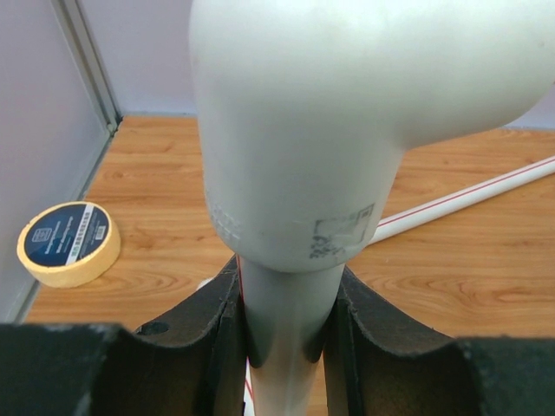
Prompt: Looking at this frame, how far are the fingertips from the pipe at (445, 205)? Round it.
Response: It measures 43 centimetres.

